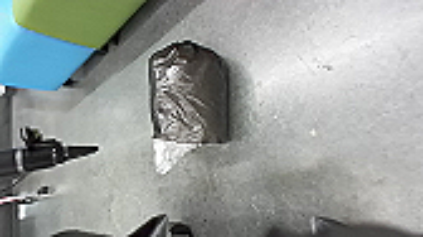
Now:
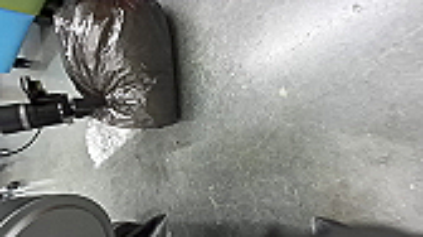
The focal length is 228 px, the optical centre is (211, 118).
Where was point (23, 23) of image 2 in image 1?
[85, 55]
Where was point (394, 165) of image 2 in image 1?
[386, 185]
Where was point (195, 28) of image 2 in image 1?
[245, 80]
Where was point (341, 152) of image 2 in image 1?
[352, 175]
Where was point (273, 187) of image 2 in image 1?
[304, 198]
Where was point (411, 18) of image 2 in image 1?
[396, 98]
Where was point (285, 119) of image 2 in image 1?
[314, 151]
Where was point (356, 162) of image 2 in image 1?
[362, 182]
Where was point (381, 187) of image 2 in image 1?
[378, 199]
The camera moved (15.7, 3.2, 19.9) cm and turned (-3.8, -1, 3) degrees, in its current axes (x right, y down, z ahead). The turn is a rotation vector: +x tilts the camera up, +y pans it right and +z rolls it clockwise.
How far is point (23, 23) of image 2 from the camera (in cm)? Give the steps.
Same point in image 1: (85, 55)
Lens distortion: small
With the camera's turn undone = (85, 55) rotated by (3.8, 1, -3) degrees = (84, 46)
Disparity in x = 84 - 23 = 61 px
Pixels from centre = 84 - 211 = -127 px
Depth = (focal length * move right - pixels from centre * move ahead) / disparity = (228 * 15.7 - (-127) * 19.9) / 61 = (3579.6 - (-2527.3)) / 61 = 6106.9 / 61 = 100.1 cm
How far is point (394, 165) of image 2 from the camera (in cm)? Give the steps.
Same point in image 1: (386, 185)
Lens distortion: small
With the camera's turn undone = (386, 185) rotated by (3.8, 1, -3) degrees = (392, 160)
Disparity in y = 160 - 165 = -5 px, too small to triangulate
Depth ~ 31.7 cm
